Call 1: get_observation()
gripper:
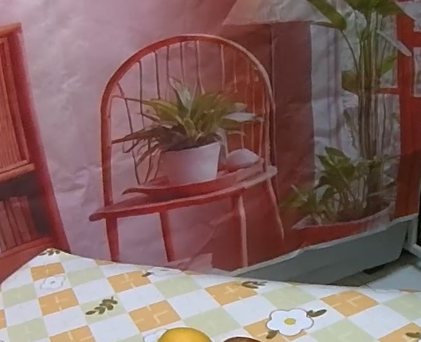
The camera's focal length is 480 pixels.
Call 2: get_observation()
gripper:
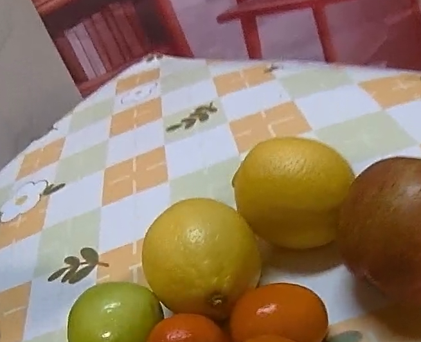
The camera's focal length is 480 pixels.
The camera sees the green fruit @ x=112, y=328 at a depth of 20.3 centimeters.
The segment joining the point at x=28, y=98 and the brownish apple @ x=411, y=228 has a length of 113.7 centimeters.
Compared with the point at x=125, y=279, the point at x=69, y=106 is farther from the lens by 88.1 centimeters.
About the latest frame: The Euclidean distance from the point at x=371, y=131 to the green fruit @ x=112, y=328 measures 21.5 centimeters.
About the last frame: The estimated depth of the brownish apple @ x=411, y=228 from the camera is 17.0 centimeters.
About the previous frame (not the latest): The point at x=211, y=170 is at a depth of 112.0 centimeters.
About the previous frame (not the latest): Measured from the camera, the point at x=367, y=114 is 124.5 centimeters away.
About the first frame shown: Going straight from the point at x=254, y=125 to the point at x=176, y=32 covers 29.4 centimeters.
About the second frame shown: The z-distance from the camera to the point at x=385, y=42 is 82.7 centimeters.
